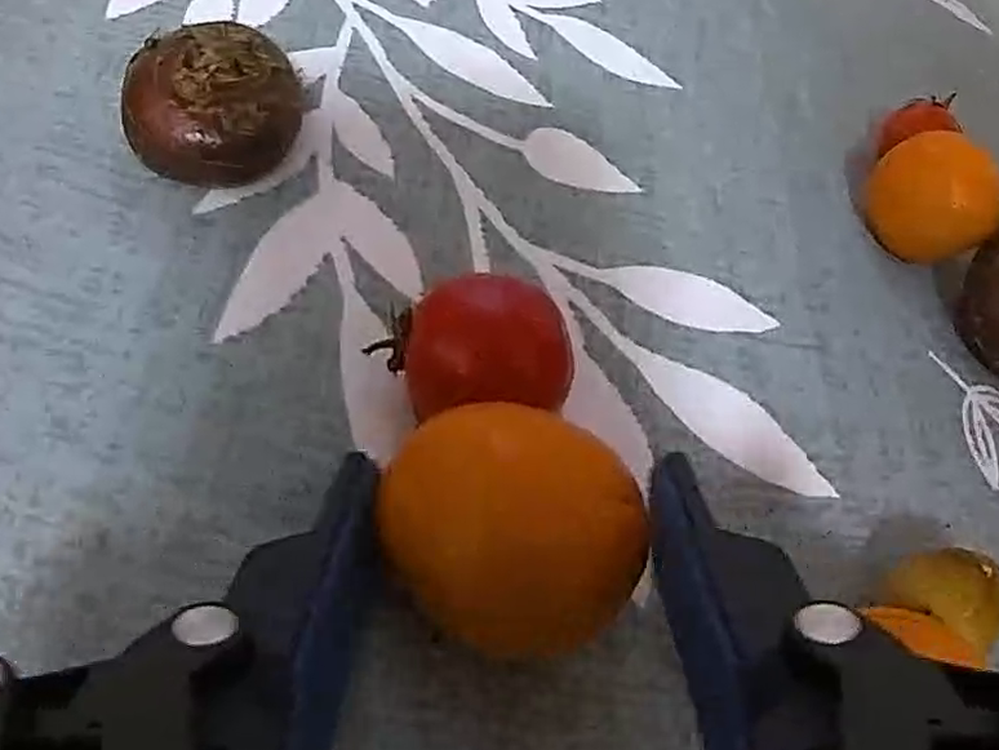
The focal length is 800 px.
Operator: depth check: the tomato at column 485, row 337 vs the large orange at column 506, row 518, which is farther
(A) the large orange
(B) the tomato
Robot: B
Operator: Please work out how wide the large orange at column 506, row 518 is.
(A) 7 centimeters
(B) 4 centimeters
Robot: B
